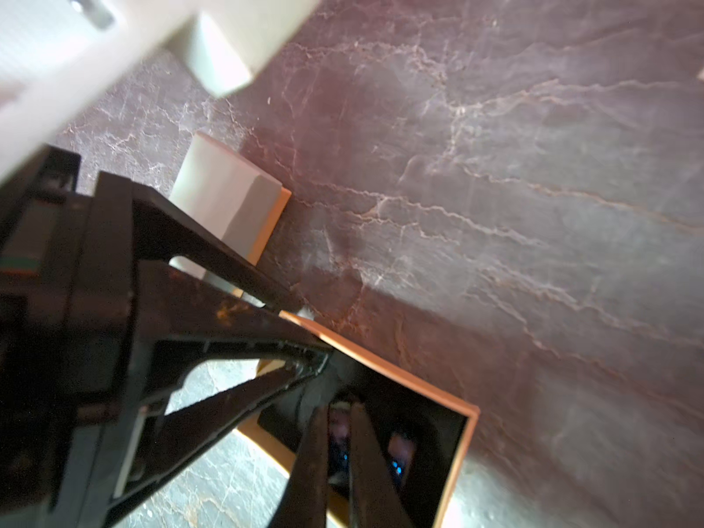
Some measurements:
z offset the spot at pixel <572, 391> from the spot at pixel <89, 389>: 51 mm.
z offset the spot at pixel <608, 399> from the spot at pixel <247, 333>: 22 mm.
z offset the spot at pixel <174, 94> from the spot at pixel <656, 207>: 98 mm.
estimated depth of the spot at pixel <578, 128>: 106 mm.
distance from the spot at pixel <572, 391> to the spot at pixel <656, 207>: 59 mm.
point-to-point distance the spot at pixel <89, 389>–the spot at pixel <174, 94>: 209 mm.
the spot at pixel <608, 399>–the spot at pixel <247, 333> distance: 112 mm.
